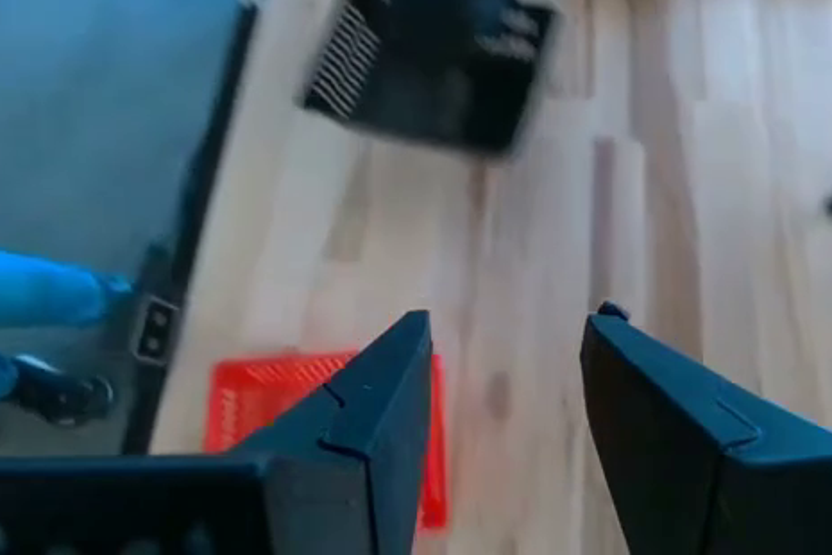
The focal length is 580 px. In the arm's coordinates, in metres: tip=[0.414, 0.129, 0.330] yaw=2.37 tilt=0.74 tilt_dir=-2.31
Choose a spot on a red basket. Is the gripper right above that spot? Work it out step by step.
Red basket: at (260, 385)
Spot straight below the gripper: (482, 429)
Gap right in the image ≈ -0.162 m
Gap up in the image ≈ 0.030 m
Image right, in the arm's axes = (cos(yaw), sin(yaw)) = (cos(2.37), sin(2.37)) = (-0.717, 0.697)
Image up, in the arm's axes = (-sin(yaw), cos(yaw)) = (-0.697, -0.717)
Move = gap right × image right + gap up × image up = -0.162 × (-0.717, 0.697) + 0.030 × (-0.697, -0.717) = (0.095, -0.134) m
Target = tip + move = (0.414, 0.129) + (0.095, -0.134) = (0.509, -0.005) m
Length of the move = √(0.095² + (-0.134)²) = 0.164 m
Lined up (within 0.02 m)? 0.164 ≥ 0.02, so no
